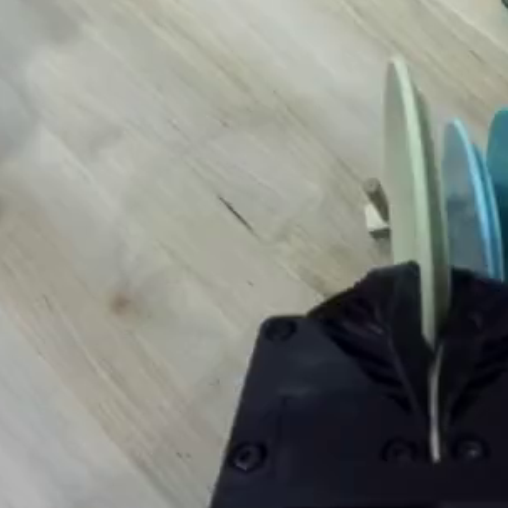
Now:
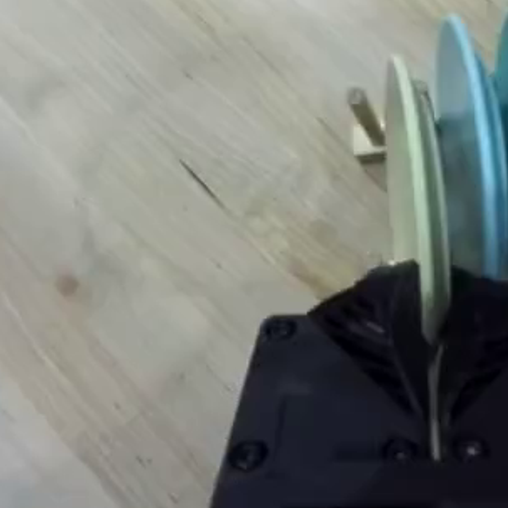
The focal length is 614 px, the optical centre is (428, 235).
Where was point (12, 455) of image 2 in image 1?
[66, 455]
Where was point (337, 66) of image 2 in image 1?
[353, 114]
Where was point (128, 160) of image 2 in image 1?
[173, 196]
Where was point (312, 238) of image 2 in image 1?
[332, 259]
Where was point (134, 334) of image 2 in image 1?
[177, 345]
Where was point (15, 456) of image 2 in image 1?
[69, 456]
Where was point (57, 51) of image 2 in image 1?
[114, 106]
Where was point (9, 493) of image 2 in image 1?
[62, 489]
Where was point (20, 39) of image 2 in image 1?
[83, 97]
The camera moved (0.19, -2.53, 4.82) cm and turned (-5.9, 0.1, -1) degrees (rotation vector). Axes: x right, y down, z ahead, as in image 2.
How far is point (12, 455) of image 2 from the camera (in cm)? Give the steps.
Same point in image 1: (66, 455)
Lens distortion: small
Corrected for the turn = (66, 455) rotated by (5.9, -0.1, 1) degrees = (72, 380)
Parallax in y = 380 - 455 = -75 px
Pixels from centre = 380 - 235 = 145 px
Depth = (focal length * move down - pixels from centre * move ahead) / parallax = (614 * (-2.53) - 145 * 4.82) / (-75) = (-1553.42 - 698.9) / (-75) = -2252.32 / (-75) = 30.0 cm
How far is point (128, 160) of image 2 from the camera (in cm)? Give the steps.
Same point in image 1: (173, 196)
Lens distortion: small
Corrected for the turn = (173, 196) rotated by (5.9, -0.1, 1) degrees = (170, 127)
Parallax in x = 170 - 128 = 42 px
Pixels from centre = 170 - 428 = -258 px
Depth = (focal length * move right - pixels from centre * move ahead) / parallax = (614 * 0.19 - (-258) * 4.82) / 42 = (116.66 - (-1243.56)) / 42 = 1360.22 / 42 = 32.4 cm
